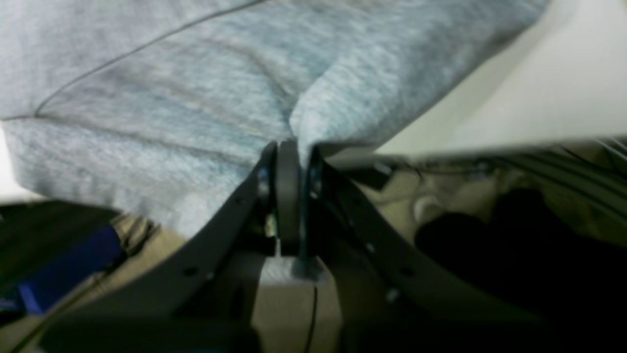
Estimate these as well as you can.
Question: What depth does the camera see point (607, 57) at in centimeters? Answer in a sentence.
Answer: From the lens, point (607, 57) is about 9.5 cm away.

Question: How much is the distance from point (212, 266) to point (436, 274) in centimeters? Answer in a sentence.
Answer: In the real scene, point (212, 266) and point (436, 274) are separated by 4.8 cm, point to point.

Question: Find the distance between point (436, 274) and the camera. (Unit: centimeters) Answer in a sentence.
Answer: Measured from the camera, point (436, 274) is 5.7 cm away.

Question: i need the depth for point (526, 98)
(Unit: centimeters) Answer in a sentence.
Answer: Looking through the camera, point (526, 98) is about 10.1 cm away.

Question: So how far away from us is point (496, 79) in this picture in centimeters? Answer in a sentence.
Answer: The z-distance from the camera to point (496, 79) is 9.9 cm.

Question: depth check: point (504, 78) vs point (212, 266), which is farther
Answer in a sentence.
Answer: Seen from the camera, of point (504, 78) and point (212, 266) the further one is point (504, 78).

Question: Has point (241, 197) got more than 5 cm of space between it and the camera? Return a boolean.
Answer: True

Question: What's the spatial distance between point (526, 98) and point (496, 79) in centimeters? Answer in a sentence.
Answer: Between point (526, 98) and point (496, 79), the distance is 1.5 cm.

